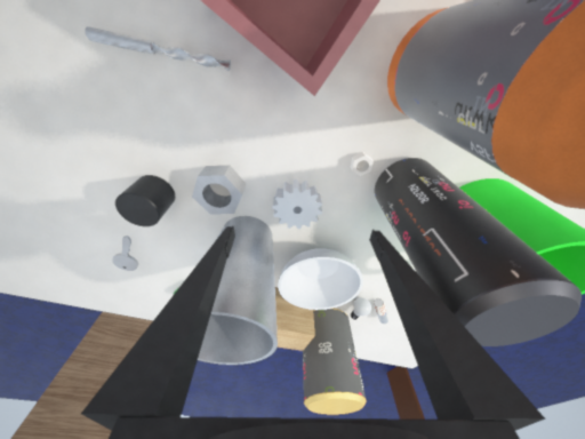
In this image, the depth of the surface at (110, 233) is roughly 9.7 in.
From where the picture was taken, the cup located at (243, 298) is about 5.8 in away.
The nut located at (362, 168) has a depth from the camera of 7.7 in.
